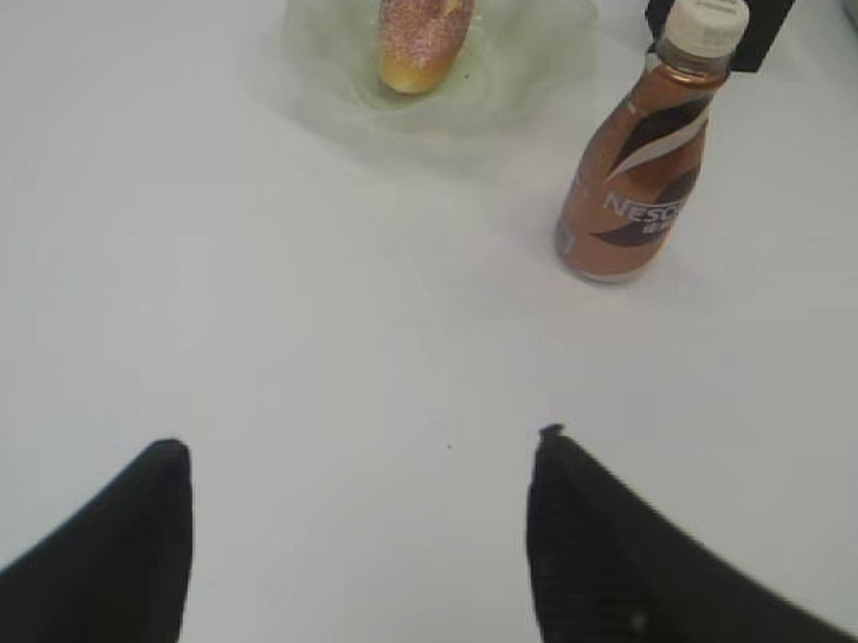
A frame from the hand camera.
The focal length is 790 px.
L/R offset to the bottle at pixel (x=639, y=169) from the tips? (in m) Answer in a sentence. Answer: To be in line with the bottle at pixel (x=639, y=169), the fingertips should slide 0.139 m right.
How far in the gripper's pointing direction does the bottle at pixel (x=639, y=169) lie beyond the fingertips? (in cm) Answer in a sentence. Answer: In the gripper's forward direction, the gap from the tips to the bottle at pixel (x=639, y=169) measures 28.1 cm.
